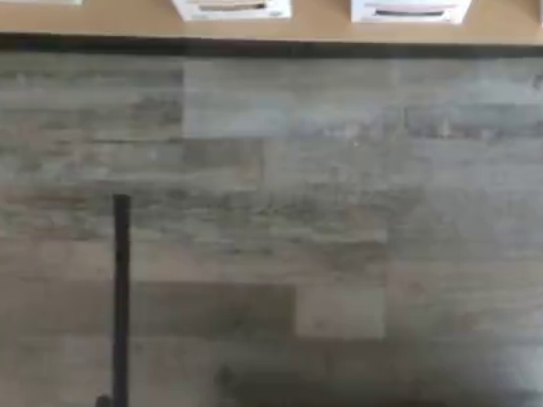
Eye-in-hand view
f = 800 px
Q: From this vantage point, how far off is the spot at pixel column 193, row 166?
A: Roughly 0.971 m
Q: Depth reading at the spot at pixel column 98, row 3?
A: Roughly 0.926 m
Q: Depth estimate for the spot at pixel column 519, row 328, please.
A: Roughly 0.914 m
